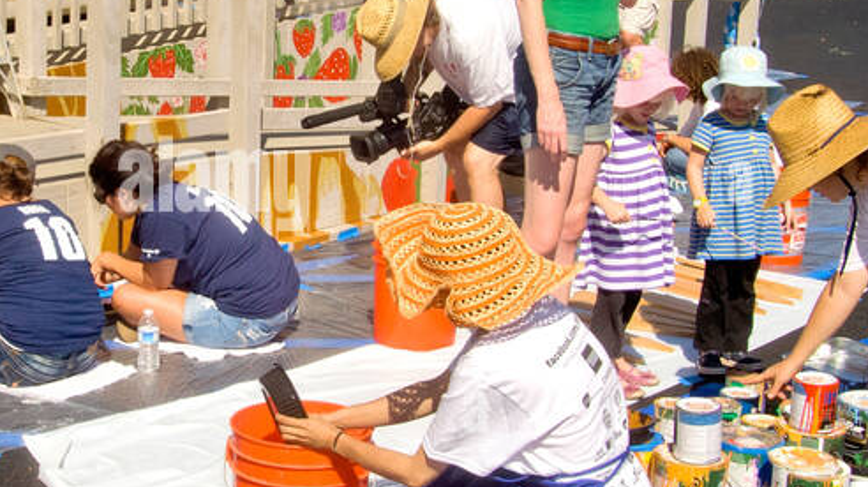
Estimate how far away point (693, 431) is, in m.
4.762
